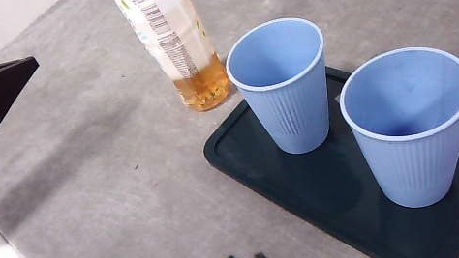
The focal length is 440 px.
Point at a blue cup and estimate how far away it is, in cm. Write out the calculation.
Pixel: (276, 64)
Endpoints: (272, 20), (282, 149)
Apparent span = √((282 − 272)² + (149 − 20)²) = 129 px
Physical span ≈ 11.9 cm
Distance = focal length × physical span / apparent span = 440 × 11.9 / 129 = 40.6 cm
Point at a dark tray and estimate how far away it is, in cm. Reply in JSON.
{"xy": [327, 186], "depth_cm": 39.5}
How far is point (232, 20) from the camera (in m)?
0.593
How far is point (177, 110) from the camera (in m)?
0.531
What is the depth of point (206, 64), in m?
0.468
